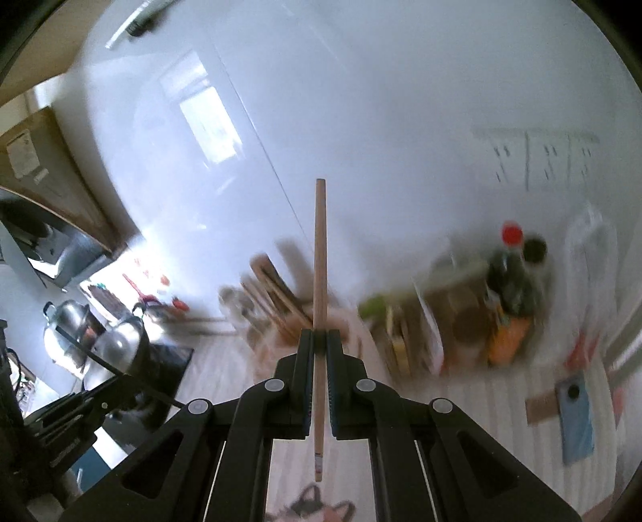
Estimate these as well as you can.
i need the depth for the spot at (419, 270)
Tell me briefly.
=> Somewhere near 14.7 inches.
How far off is the spot at (482, 330) from whoever took this picture? Tell me briefly.
=> 11.8 inches or so.
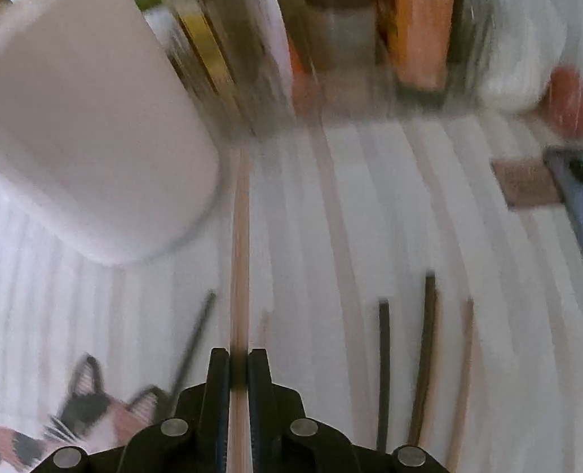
i need the depth for the spot at (84, 138)
Tell me briefly.
=> Somewhere near 5.9 inches.
How far off is the spot at (63, 247) from whoever took this picture? Tell me briefly.
=> 10.9 inches or so.
